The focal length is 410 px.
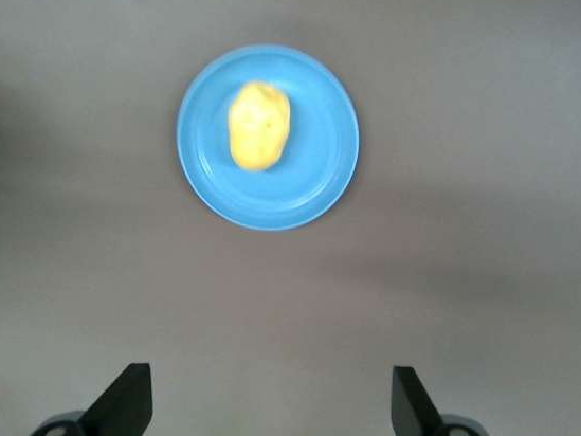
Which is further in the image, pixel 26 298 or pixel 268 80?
pixel 26 298

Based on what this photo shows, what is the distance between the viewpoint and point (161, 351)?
0.58 m

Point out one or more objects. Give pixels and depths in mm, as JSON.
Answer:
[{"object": "plate", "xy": [320, 165], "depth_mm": 481}, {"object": "potato", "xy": [257, 126], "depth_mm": 411}]

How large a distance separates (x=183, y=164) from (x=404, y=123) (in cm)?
25.7

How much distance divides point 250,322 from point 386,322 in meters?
0.19

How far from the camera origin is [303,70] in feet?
1.46

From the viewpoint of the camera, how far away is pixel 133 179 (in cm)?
50.0

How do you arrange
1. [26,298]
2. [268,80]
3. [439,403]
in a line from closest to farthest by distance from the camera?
[268,80], [26,298], [439,403]

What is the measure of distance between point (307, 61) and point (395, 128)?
0.12 meters

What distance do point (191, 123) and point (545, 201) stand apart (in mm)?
435

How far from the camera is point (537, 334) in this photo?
0.55m

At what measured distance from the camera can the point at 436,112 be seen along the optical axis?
0.46m

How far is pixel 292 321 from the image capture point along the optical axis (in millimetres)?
555

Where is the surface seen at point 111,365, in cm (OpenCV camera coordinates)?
(-25.6, 21.2, 58.7)

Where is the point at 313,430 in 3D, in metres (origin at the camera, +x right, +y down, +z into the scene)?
(0.036, 0.323, 0.614)

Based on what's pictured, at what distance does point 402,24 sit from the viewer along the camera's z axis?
1.436 feet

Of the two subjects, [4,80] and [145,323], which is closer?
[4,80]

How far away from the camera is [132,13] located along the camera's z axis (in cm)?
44.3
